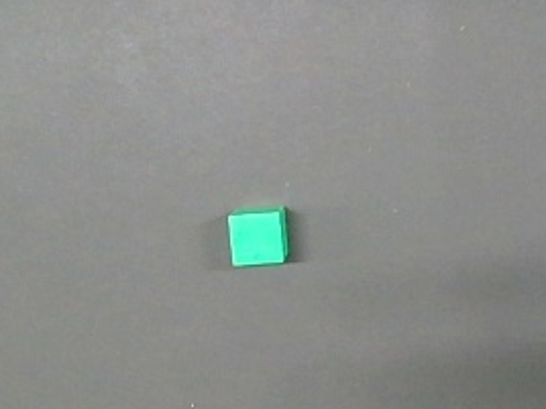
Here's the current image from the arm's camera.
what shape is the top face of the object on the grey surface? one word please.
square
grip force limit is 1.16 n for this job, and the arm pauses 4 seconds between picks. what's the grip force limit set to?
the grip force limit is 1.16 n.
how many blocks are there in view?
just one
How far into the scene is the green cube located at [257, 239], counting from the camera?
about 0.545 m
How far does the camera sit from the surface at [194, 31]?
about 0.564 m
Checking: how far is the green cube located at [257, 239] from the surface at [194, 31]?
about 0.152 m
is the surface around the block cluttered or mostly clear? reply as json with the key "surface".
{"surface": "mostly clear"}
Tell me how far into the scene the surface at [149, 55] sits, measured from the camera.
about 0.570 m
